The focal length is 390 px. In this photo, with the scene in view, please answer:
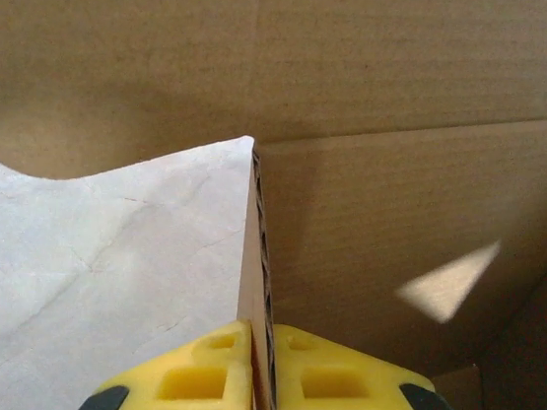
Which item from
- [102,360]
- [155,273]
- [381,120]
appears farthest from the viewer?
[155,273]

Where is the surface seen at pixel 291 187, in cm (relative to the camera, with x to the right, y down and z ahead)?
(0.4, -0.4, 8.5)

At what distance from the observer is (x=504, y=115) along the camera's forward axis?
88mm

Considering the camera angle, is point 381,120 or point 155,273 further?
point 155,273

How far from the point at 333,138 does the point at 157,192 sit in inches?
10.34

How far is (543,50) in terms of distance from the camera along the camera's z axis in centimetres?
7.8

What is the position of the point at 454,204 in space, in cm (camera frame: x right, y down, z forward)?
(4.9, 0.0, 10.5)

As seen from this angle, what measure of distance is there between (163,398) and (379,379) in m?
0.037

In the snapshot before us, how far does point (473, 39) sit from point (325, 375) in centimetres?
6.8

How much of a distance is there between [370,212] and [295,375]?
0.151ft

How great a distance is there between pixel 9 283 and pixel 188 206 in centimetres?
13.4

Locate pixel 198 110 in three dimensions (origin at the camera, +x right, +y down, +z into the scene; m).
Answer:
(-0.013, -0.017, 0.068)

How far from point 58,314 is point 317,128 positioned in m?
0.236

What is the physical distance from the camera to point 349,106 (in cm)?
7.5

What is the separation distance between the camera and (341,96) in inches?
2.89

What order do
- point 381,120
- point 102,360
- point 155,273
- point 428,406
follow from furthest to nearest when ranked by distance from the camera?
point 155,273 > point 102,360 > point 381,120 > point 428,406

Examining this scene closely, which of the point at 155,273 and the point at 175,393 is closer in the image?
the point at 175,393

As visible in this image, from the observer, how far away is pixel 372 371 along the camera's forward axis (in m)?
0.069

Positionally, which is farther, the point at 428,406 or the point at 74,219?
the point at 74,219

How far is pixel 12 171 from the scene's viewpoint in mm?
311

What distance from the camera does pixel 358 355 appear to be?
74 millimetres

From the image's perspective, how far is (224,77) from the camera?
0.065m

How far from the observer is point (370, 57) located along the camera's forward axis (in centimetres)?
7.0
